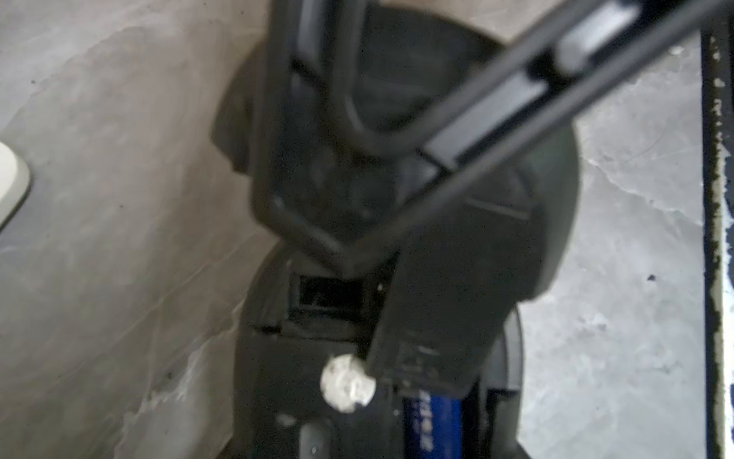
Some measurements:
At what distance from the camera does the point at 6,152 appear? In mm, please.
About 105 millimeters.
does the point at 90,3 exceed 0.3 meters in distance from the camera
No.
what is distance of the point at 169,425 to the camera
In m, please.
About 0.097 meters.
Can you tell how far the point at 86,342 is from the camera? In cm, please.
About 10.1 centimeters.
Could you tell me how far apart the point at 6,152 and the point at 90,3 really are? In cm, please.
About 6.4 centimeters.
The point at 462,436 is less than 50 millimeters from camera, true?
No.
